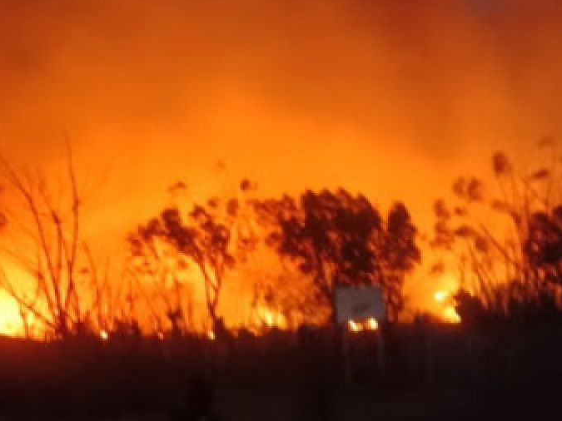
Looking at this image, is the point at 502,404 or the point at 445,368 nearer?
the point at 502,404

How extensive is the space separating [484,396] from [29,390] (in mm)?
9577

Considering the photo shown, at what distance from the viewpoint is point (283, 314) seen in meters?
48.7

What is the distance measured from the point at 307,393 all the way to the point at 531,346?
13.7 meters

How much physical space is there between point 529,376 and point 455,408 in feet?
28.5

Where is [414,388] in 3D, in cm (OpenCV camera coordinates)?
(310, 417, 3086)

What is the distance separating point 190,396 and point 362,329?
2296 cm

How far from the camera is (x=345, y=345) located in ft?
104

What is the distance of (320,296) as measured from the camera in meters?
49.1

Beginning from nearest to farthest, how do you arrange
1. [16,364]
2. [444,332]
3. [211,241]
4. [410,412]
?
[410,412]
[16,364]
[444,332]
[211,241]

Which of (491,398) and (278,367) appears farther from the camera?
(278,367)

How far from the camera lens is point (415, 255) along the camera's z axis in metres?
52.1

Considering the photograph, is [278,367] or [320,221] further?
[320,221]

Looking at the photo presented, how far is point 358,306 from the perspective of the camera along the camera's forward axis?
30.7 m

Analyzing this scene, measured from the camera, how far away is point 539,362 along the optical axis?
116ft

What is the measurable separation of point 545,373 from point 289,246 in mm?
16222

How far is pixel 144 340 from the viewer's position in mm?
34907

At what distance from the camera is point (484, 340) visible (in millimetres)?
34833

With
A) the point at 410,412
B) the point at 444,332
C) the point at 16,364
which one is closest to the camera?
the point at 410,412

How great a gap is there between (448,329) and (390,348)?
21.9 ft

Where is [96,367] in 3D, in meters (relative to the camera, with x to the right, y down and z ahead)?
(-4.19, 3.57, 29.68)

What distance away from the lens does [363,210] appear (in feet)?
165

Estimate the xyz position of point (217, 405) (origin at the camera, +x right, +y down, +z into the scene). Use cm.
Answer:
(-127, 393, 2640)
